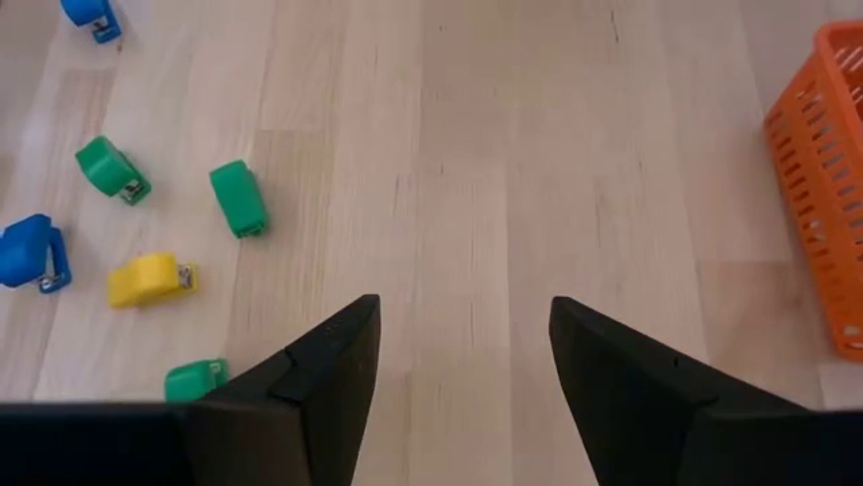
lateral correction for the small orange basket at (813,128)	right
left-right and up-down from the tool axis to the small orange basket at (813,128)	6.4 in to the right, 1.4 in up
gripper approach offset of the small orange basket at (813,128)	4.2 in
